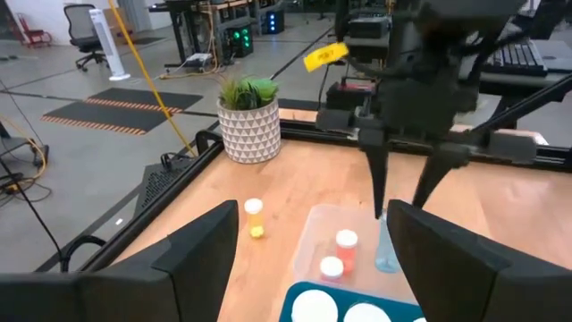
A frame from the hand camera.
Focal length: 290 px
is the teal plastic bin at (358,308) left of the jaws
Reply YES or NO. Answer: NO
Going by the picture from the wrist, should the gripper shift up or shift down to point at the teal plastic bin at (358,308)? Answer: down
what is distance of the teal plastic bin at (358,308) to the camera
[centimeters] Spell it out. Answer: twenty-eight centimetres
